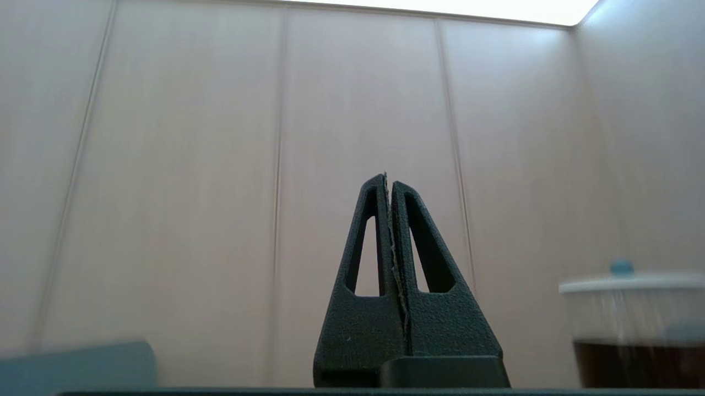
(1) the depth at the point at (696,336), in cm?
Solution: 46.5
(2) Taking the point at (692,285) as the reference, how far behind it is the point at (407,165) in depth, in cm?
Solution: 32.4
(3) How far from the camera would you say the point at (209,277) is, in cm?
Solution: 69.4
